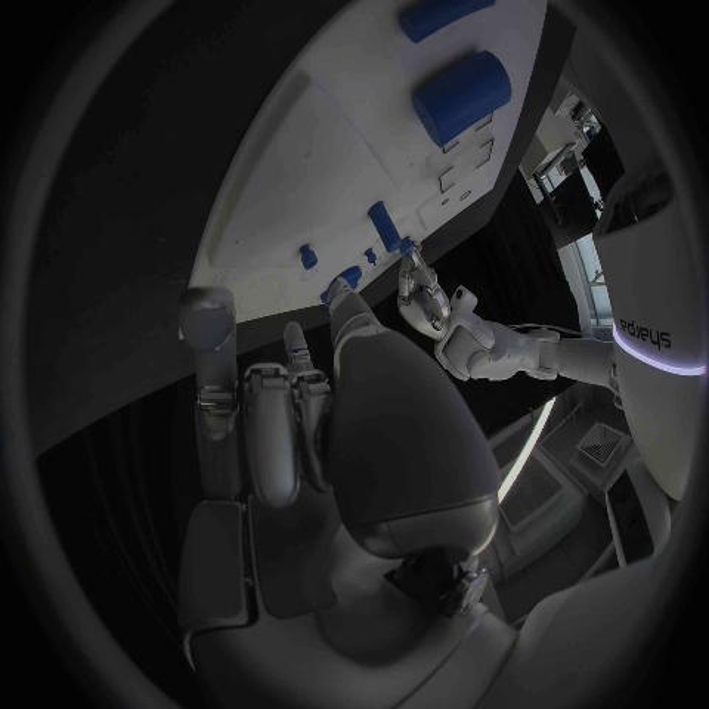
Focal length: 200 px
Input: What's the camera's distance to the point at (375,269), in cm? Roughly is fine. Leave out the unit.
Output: 39
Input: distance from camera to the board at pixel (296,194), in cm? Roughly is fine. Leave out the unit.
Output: 10
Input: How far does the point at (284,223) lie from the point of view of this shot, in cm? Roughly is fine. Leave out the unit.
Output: 12
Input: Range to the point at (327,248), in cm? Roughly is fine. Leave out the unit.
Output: 18
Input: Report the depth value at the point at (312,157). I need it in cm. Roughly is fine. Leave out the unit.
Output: 8
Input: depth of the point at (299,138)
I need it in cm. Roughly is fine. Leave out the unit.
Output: 7
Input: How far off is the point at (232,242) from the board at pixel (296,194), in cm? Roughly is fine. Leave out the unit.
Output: 5
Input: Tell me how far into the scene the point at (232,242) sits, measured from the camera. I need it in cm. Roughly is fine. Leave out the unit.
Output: 10
